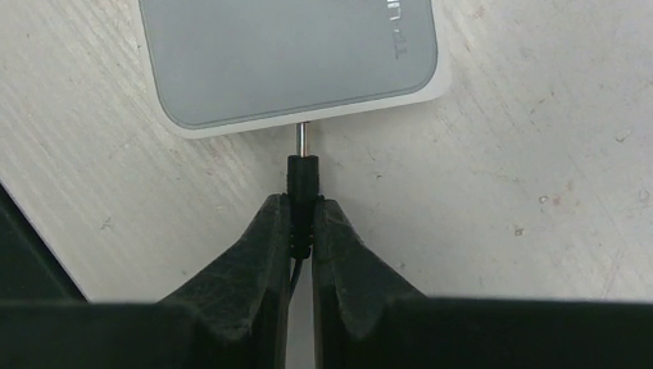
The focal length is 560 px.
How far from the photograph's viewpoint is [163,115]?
0.131 meters

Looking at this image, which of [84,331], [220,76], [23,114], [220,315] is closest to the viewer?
[84,331]

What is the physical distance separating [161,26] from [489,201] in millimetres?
96

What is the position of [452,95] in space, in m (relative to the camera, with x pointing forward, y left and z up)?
(0.147, -0.033, 0.024)

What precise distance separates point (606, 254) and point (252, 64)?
10.8 centimetres

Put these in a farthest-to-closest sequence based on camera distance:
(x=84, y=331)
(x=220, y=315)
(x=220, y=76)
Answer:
(x=220, y=76)
(x=220, y=315)
(x=84, y=331)

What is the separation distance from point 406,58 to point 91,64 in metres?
0.084

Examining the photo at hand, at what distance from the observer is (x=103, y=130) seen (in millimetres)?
150

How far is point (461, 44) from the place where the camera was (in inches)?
5.68

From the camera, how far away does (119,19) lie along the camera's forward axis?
0.472ft

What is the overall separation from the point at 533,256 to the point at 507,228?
1.1cm

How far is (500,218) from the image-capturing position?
0.153m

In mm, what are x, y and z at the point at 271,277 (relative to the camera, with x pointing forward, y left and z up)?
(95, 9, -15)

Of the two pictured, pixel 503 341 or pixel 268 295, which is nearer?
pixel 503 341

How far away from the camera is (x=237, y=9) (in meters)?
0.124

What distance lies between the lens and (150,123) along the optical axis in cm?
14.9

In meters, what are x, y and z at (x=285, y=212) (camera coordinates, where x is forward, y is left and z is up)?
(0.135, 0.010, -0.006)

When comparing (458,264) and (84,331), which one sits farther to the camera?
(458,264)

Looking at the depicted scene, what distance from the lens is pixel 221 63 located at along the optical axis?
12.7cm

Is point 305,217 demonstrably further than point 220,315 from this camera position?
Yes

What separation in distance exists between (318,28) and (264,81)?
0.017 meters

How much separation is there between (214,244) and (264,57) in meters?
0.057

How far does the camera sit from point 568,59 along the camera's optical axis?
0.145 metres
